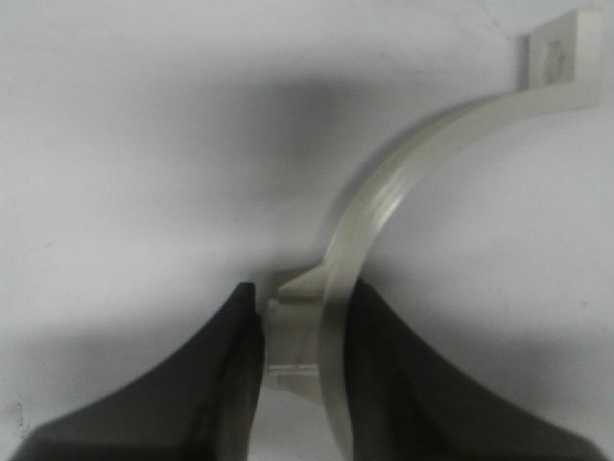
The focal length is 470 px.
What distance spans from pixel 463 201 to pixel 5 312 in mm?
126

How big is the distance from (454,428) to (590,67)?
3.88 inches

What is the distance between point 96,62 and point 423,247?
9.8 centimetres

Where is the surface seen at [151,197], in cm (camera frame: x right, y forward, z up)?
(-4.1, 12.4, 0.3)

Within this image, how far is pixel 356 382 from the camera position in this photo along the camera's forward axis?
107 millimetres

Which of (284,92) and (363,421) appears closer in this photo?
(363,421)

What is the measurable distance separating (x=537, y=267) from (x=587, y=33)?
2.49 inches

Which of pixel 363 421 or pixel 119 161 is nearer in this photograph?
pixel 363 421

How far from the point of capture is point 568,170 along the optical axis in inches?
5.26

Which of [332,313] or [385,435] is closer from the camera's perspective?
[385,435]

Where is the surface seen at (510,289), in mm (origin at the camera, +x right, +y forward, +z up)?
(58, 136, -23)

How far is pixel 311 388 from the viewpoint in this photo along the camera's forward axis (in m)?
0.127

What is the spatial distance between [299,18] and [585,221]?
9.8 cm

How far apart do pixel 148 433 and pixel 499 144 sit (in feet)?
0.367

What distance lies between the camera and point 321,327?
11.9 centimetres

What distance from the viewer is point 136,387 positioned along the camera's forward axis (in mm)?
74

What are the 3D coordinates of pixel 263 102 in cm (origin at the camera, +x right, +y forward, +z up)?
(-1.2, 12.4, 2.8)

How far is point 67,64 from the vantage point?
118 mm

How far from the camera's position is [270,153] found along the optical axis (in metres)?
0.125

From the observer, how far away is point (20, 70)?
117mm

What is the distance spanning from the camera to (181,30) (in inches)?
4.71
